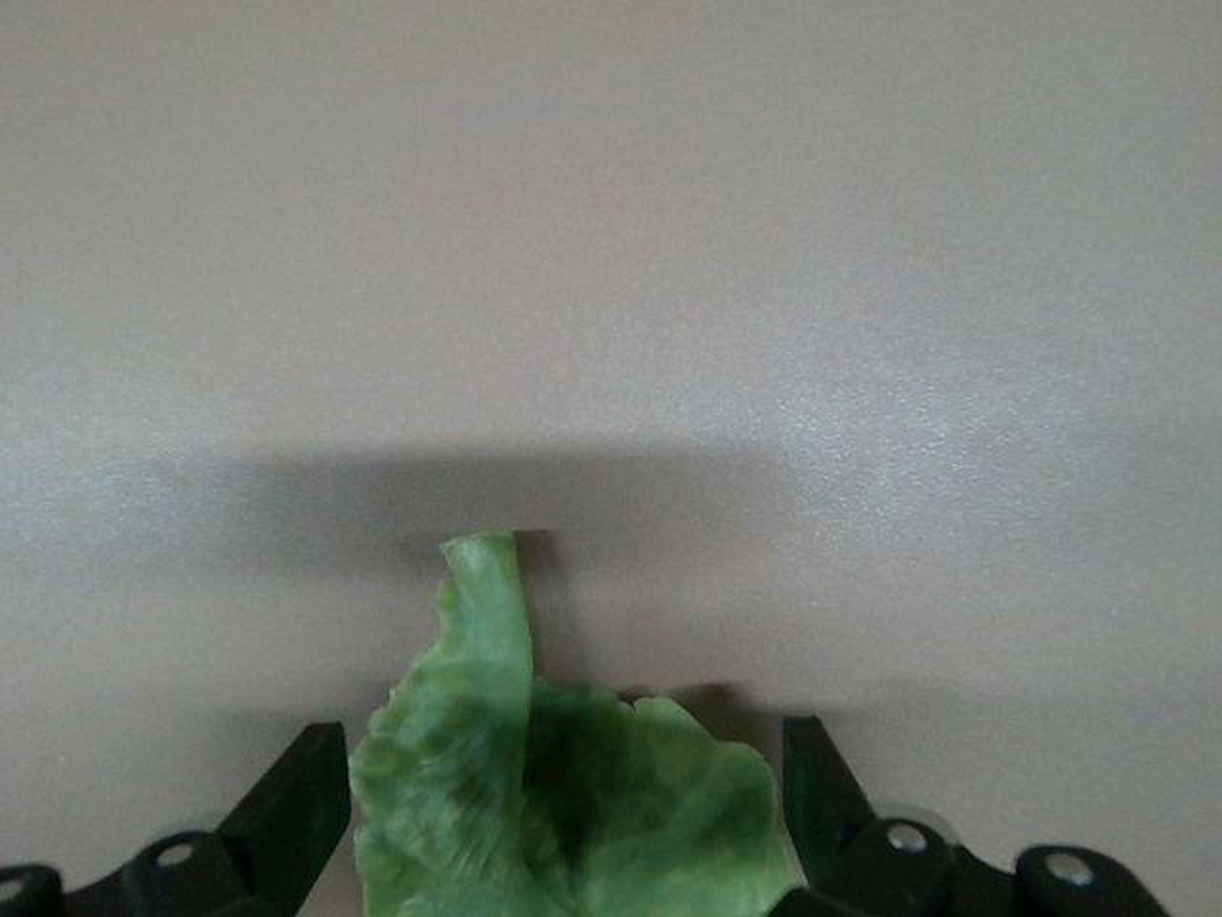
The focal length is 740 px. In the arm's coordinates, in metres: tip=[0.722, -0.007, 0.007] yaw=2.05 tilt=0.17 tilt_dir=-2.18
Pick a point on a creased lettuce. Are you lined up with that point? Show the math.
Creased lettuce: pixel (520, 793)
Going straight down, the gripper lands at: (571, 719)
Offset right in the image: about -0.011 m
Offset up in the image: about -0.015 m
Image right, in the arm's axes = (cos(yaw), sin(yaw)) = (cos(2.05), sin(2.05)) = (-0.461, 0.887)
Image up, in the arm's axes = (-sin(yaw), cos(yaw)) = (-0.887, -0.461)
Move = offset right * image right + offset up * image up = -0.011 * (-0.461, 0.887) + (-0.015) * (-0.887, -0.461) = (0.018, -0.003) m
Goal = tip + move = (0.722, -0.007) + (0.018, -0.003) = (0.740, -0.010) m
Length of the move = sqrt(0.018^2 + (-0.003)^2) = 0.018 m
Lined up (within 0.02 m)? 0.018 < 0.02, so yes
